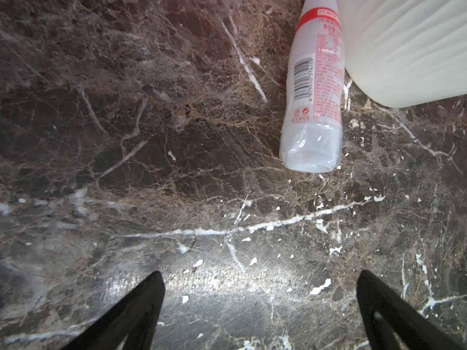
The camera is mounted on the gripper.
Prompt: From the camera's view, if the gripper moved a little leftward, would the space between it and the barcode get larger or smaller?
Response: larger

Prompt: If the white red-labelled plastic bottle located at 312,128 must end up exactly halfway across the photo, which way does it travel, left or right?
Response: left

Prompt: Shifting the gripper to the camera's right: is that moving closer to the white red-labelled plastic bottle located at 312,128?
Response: yes

